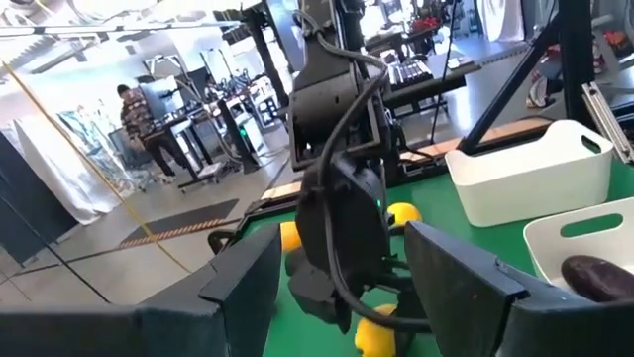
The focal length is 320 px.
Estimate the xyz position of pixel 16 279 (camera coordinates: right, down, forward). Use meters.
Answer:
(-3.490, 1.116, 3.662)

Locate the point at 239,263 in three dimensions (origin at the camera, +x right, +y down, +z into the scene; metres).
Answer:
(-0.018, 0.018, 0.072)

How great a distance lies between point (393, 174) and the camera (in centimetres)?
69.2

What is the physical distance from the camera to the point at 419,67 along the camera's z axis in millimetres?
1326

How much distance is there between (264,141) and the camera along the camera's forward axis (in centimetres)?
511.3

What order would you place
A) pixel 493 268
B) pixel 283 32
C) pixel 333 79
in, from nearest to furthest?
pixel 493 268 → pixel 333 79 → pixel 283 32

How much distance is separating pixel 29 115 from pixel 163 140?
1.802 meters

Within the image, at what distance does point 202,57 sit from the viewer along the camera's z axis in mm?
4418

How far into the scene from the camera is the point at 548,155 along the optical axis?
52.1 cm

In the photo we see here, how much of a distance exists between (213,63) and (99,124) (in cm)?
179.5

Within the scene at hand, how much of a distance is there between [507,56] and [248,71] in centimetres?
352.3

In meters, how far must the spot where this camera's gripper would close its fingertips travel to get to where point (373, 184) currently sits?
0.133

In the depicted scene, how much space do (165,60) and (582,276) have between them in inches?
192.08

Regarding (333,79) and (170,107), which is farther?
(170,107)

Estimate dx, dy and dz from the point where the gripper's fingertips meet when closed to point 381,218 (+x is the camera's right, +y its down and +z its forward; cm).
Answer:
(3.1, 0.5, 10.5)

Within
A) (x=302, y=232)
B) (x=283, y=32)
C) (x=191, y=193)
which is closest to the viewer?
(x=302, y=232)

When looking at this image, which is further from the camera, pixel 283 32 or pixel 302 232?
pixel 283 32

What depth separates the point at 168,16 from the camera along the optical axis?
4.360 meters

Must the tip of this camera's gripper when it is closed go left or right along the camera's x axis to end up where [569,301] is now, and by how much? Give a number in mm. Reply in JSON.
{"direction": "right", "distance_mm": 34}

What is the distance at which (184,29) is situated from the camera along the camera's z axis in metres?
4.373

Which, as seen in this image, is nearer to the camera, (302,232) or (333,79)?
(302,232)

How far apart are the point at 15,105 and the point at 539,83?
19.477ft

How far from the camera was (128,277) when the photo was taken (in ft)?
9.127

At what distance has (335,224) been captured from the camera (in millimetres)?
218

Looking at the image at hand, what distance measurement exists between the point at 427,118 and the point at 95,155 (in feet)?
14.682

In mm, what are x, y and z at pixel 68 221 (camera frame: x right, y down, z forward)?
(-3520, 555, 4459)

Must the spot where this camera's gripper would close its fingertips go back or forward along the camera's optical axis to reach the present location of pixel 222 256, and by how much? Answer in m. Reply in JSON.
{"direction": "back", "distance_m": 0.033}
